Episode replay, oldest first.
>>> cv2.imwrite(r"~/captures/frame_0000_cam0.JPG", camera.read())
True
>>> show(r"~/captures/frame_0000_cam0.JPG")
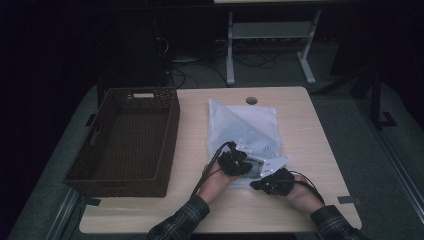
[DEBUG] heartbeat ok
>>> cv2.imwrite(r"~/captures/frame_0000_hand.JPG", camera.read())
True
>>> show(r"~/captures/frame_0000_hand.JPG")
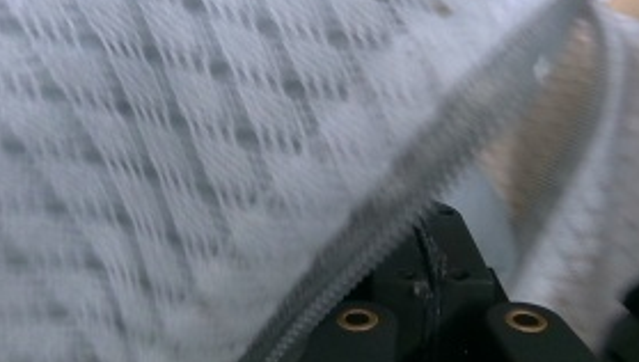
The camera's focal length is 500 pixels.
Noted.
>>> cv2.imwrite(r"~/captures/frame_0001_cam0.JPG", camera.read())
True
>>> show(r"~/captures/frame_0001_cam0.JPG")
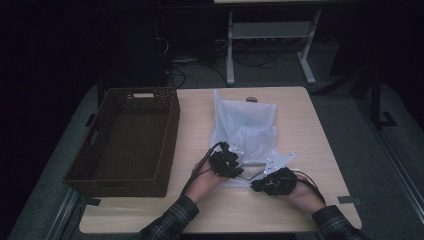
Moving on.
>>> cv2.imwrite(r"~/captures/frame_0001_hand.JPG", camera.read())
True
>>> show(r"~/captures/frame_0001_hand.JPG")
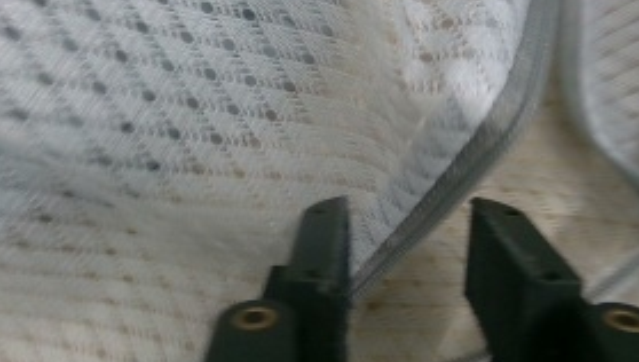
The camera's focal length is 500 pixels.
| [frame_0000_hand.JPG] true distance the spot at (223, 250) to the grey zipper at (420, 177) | 38 mm |
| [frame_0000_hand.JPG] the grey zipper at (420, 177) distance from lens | 92 mm |
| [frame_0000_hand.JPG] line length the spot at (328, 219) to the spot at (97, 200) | 44 mm |
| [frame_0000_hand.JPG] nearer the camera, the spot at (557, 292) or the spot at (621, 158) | the spot at (557, 292) |
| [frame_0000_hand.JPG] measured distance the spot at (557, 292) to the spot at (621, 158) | 61 mm |
